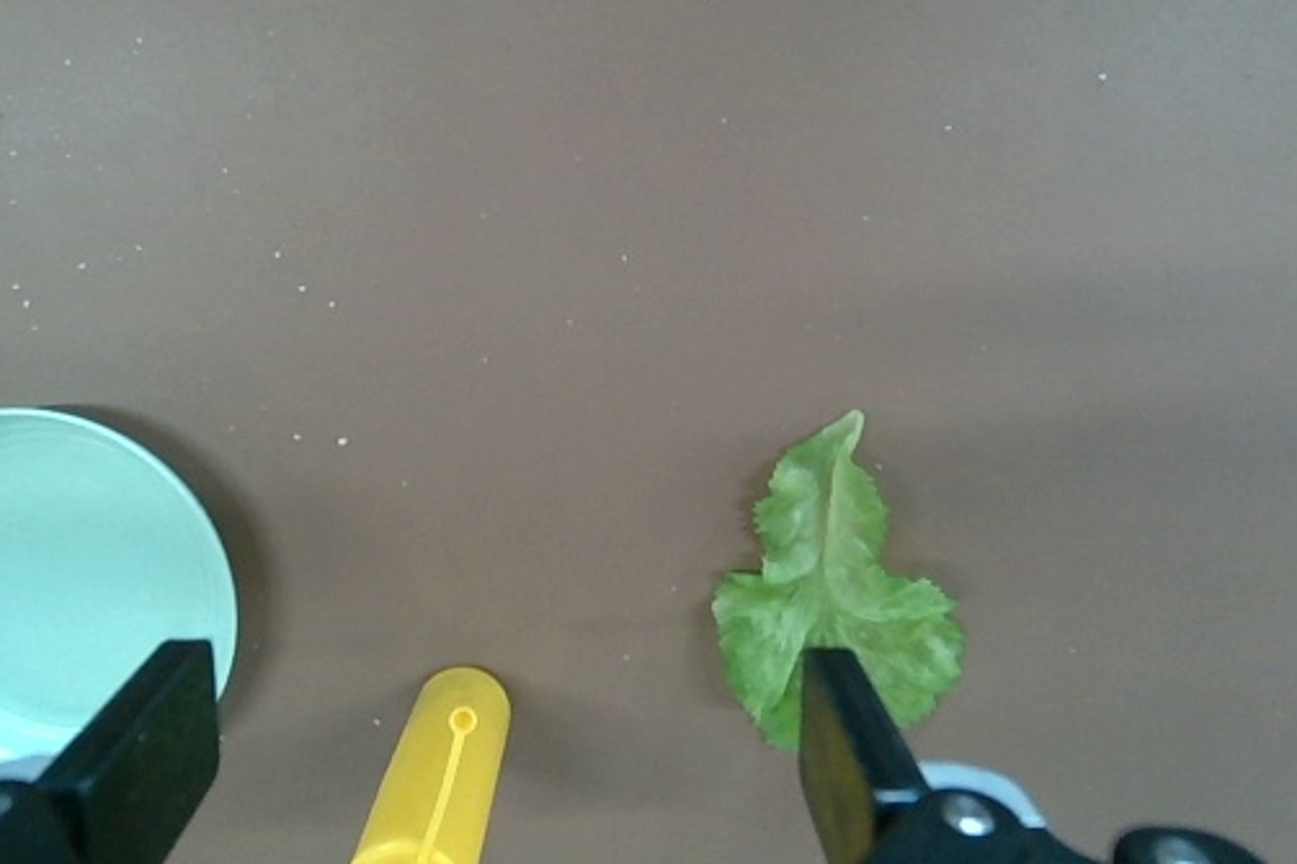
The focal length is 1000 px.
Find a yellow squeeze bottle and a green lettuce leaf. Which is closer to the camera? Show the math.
Yellow squeeze bottle: pixel (413, 862), depth ≈ 36.2 cm
Green lettuce leaf: pixel (821, 591), depth ≈ 47.8 cm
Compare the depths: 36.2 < 47.8
Answer: yellow squeeze bottle
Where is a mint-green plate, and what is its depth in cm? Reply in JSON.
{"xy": [24, 548], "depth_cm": 49.4}
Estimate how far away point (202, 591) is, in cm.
48.9
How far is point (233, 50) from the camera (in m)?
0.465
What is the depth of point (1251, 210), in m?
0.457
